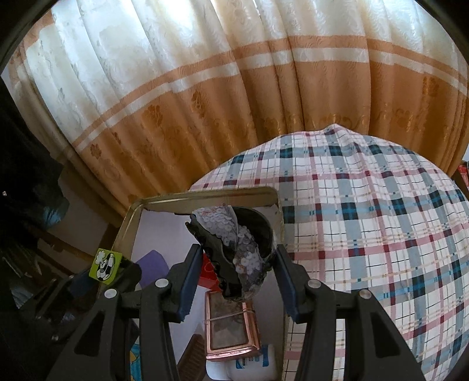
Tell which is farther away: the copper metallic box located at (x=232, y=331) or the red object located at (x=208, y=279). the red object
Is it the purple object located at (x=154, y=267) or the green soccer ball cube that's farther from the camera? the purple object
